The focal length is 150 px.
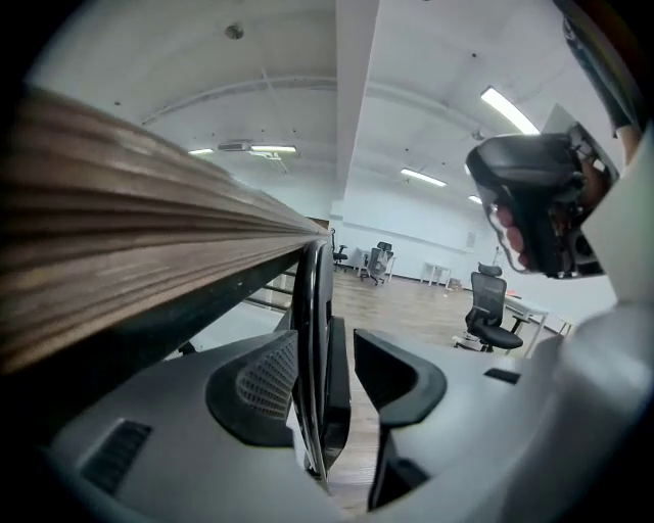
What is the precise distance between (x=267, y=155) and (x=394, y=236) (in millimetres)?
4416

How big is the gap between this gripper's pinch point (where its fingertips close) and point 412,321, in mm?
2454

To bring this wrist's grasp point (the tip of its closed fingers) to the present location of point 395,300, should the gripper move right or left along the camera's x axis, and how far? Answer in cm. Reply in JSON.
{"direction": "right", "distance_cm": 131.7}

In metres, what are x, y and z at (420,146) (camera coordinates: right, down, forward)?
(2.100, -2.512, 2.723)

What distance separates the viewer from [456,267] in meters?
4.73

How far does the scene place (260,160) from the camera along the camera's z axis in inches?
173.28

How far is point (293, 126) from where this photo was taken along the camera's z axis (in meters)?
2.85

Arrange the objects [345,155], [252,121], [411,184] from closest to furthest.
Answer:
[345,155] < [252,121] < [411,184]

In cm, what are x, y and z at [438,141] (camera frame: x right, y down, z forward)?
(234.1, -244.6, 235.6)

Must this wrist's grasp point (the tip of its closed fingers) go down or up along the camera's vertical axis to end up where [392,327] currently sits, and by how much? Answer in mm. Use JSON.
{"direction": "down", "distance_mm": 846}

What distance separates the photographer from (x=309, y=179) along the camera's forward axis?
4580mm

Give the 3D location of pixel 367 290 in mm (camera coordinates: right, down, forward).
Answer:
(836, 692, 3130)

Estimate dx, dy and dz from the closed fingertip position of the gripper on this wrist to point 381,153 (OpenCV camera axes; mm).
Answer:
(1355, -2671, 3225)

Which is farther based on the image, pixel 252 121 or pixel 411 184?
pixel 411 184

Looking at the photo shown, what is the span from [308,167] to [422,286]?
17.045 feet

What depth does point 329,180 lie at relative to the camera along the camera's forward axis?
14.950 feet

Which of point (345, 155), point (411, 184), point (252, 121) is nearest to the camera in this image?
point (345, 155)

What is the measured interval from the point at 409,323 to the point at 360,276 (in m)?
2.29

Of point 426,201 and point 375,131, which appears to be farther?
point 426,201

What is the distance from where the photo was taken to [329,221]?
184.67 inches

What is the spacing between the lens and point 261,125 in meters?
2.81

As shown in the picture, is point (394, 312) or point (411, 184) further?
point (411, 184)

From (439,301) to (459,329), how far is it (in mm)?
1350

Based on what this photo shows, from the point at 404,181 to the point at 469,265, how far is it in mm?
4046

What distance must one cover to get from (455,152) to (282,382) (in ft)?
14.61

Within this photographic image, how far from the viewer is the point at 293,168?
14.827ft

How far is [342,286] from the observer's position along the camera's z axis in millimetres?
3110
